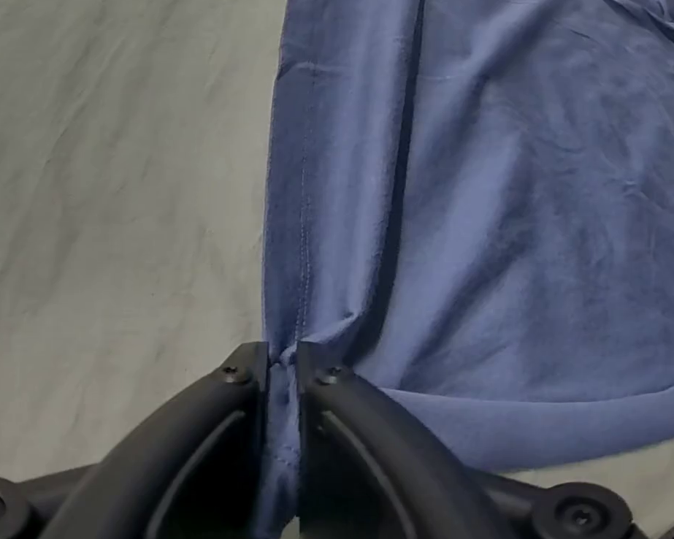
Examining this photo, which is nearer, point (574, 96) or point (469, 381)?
point (469, 381)

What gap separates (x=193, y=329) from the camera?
13.6 centimetres

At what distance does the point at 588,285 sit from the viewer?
0.19m

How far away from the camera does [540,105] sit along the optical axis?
8.68 inches

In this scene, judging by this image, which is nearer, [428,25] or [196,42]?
[196,42]

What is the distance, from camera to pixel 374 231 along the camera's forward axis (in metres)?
0.16

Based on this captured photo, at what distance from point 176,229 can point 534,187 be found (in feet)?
0.55

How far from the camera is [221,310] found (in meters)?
0.14

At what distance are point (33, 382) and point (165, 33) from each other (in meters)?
0.17

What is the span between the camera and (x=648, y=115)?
0.27m

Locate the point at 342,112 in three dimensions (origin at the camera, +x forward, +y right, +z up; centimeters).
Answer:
(17.6, 0.4, 6.9)

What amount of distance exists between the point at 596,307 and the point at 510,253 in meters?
0.06

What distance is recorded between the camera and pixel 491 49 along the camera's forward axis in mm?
222

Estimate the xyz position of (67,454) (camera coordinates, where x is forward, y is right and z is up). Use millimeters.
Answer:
(111, -84, -67)

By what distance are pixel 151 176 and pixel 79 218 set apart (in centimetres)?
3.2

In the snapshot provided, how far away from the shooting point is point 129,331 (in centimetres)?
12.9

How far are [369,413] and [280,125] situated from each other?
0.13m

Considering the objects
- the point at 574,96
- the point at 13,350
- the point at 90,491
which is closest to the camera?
the point at 90,491

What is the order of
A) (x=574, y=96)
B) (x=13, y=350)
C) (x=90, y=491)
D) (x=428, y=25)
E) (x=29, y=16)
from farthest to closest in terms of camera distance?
(x=574, y=96)
(x=428, y=25)
(x=29, y=16)
(x=13, y=350)
(x=90, y=491)

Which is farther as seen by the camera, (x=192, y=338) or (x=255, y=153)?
(x=255, y=153)

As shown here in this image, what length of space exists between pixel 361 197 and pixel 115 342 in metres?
0.11

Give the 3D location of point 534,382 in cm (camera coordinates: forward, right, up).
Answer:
(16.1, 8.2, -5.0)

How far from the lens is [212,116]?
16.0 centimetres
